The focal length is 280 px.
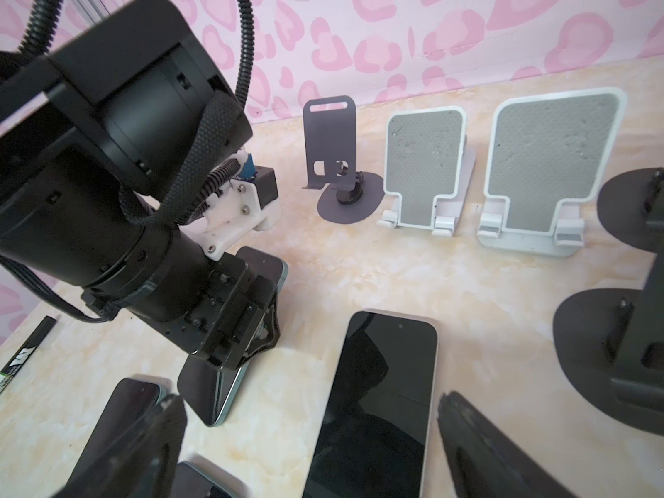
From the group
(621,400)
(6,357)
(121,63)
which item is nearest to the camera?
(121,63)

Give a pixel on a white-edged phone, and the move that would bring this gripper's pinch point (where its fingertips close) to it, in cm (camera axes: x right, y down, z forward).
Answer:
(381, 388), offset (4.3, 4.4, 11.3)

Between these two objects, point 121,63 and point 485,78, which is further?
point 485,78

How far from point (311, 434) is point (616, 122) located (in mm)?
274

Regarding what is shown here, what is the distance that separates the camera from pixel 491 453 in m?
0.072

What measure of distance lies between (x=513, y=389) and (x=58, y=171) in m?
0.265

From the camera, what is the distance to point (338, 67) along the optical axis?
18.82 inches

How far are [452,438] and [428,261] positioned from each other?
18.8cm

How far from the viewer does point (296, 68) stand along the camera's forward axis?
50.4 cm

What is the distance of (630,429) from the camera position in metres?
0.167

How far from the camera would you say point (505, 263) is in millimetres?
242

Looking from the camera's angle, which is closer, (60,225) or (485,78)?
(60,225)

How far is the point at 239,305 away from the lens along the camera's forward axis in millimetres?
184

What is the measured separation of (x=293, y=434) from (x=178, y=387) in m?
0.129

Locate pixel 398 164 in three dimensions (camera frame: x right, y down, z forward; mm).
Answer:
(60, -72, 264)

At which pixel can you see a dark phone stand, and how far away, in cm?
(330,146), 28.7 cm

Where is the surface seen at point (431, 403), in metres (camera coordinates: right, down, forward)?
(0.066, 0.097, 0.193)

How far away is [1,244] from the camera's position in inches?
3.69

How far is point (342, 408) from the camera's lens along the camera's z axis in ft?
0.678
